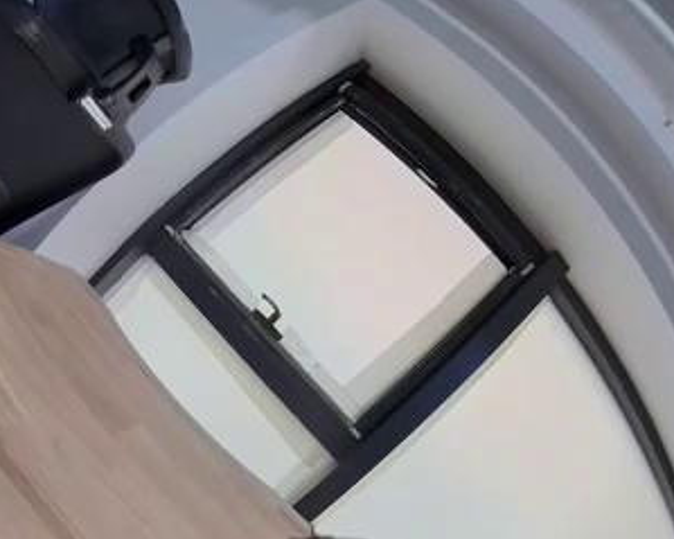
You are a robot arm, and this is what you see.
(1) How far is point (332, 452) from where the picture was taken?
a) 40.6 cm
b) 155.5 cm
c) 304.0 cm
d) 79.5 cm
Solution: d
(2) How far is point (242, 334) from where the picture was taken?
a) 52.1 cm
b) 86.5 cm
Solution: b
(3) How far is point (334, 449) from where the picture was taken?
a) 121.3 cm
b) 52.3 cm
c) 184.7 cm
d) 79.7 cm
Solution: d
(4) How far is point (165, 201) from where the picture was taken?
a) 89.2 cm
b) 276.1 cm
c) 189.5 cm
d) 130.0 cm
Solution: a
